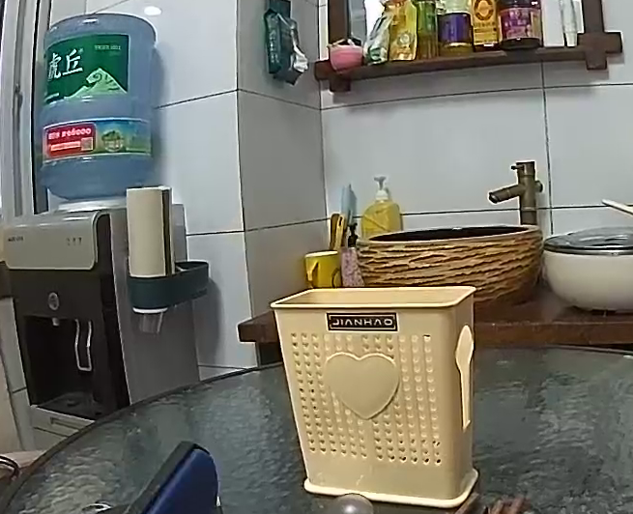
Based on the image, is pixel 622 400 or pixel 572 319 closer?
pixel 622 400

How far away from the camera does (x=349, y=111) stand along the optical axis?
5.105ft

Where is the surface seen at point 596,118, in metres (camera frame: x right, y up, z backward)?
(0.655, 0.339, -1.279)

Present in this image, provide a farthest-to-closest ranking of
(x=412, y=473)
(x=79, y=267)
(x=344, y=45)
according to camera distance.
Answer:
1. (x=344, y=45)
2. (x=79, y=267)
3. (x=412, y=473)

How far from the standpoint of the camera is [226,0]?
122.4 cm

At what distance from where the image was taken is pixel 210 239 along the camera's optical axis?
1.297m

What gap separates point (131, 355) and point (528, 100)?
1.070 meters

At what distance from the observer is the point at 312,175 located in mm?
1542

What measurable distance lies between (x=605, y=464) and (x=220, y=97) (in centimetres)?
106.9

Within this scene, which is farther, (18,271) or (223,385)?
(18,271)

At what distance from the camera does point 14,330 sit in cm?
122.5

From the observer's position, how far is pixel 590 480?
405 millimetres

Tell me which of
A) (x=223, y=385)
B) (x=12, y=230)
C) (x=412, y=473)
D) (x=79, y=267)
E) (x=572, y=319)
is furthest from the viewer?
(x=12, y=230)

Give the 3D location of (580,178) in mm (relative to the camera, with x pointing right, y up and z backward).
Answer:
(622, 193, -1312)

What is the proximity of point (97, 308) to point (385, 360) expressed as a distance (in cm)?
83.7

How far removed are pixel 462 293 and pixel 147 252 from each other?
0.802 metres

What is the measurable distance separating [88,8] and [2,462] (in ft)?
3.810

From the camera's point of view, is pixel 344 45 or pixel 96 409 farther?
pixel 344 45

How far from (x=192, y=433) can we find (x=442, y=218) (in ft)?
3.315

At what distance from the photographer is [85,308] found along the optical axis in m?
1.111

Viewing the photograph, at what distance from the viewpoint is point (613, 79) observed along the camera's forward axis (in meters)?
1.250

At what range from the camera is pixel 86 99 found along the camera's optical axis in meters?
1.125

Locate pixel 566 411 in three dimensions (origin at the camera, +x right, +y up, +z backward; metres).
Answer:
(0.254, -0.161, -0.561)
